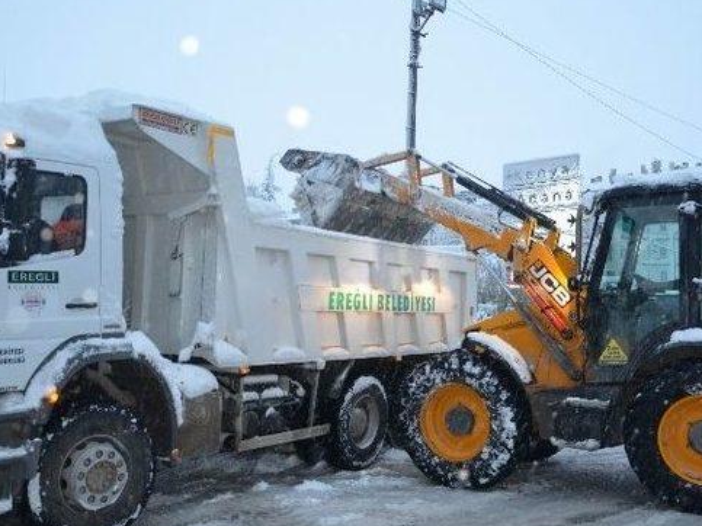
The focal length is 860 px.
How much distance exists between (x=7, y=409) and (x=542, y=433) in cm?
412

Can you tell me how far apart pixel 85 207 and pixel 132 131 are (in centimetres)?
96

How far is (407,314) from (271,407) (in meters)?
2.19

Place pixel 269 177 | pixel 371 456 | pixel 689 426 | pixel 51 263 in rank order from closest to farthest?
1. pixel 51 263
2. pixel 689 426
3. pixel 371 456
4. pixel 269 177

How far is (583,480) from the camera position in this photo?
758cm

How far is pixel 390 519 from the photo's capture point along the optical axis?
19.9ft

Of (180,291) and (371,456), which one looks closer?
(180,291)

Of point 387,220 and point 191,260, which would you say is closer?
point 191,260

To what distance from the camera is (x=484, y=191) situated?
7.93 meters

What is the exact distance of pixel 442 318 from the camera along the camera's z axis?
30.9 feet

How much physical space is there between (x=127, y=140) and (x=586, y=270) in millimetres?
3746

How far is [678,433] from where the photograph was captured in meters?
6.20

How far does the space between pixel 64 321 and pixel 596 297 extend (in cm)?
409

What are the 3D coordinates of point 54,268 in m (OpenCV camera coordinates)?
(-1.78, 0.03, 5.23)

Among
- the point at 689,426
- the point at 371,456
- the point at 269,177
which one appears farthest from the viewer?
the point at 269,177

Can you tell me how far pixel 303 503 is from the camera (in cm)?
652

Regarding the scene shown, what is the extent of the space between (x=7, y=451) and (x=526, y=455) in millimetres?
4967

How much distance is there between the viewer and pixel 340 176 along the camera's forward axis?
8.16 metres

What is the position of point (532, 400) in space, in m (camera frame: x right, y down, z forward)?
(1.50, 1.13, 7.08)

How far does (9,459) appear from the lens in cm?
477

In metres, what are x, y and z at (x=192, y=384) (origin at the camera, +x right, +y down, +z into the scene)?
(-1.12, 0.86, 6.12)

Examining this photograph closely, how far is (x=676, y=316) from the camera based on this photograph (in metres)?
6.56

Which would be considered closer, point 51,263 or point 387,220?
point 51,263
